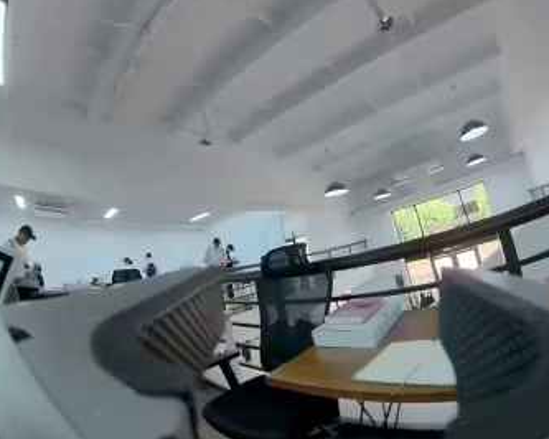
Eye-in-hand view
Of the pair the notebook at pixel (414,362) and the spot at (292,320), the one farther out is the spot at (292,320).
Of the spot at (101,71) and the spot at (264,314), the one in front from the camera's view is the spot at (264,314).
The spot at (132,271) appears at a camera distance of 3.00 m.
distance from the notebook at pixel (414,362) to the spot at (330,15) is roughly 3.34 m
